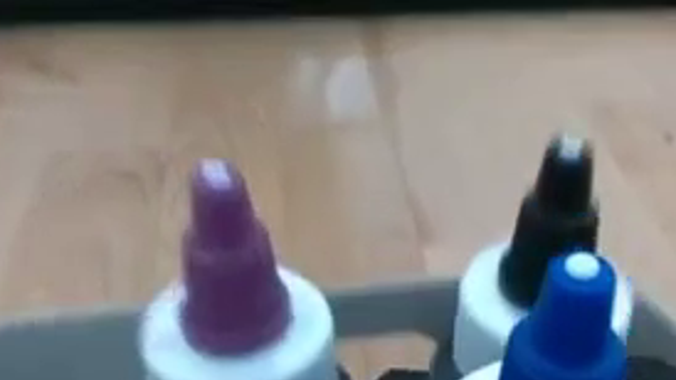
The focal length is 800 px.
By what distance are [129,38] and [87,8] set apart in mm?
32

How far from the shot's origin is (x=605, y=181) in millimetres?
320

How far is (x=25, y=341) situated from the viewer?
14.2 centimetres

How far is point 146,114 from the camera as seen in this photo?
1.218 feet

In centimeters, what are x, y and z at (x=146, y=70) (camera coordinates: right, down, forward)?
(-9.0, -5.7, 40.8)

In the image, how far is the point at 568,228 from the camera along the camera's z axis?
0.352 ft

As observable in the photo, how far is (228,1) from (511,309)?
367mm

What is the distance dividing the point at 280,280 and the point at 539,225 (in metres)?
0.037

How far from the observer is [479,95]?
1.254 feet

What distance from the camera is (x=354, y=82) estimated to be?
1.300 feet

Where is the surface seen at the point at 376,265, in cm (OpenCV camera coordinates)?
(1.4, 2.7, 28.1)

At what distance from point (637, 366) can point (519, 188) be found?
227 millimetres

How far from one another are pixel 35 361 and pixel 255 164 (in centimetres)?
19.9

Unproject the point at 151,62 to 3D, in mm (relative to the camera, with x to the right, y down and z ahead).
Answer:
(-89, -61, 415)

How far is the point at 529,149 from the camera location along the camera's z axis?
1.119ft

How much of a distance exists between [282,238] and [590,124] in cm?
15.6

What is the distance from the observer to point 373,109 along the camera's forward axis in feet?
1.222

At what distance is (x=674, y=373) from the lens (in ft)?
0.295
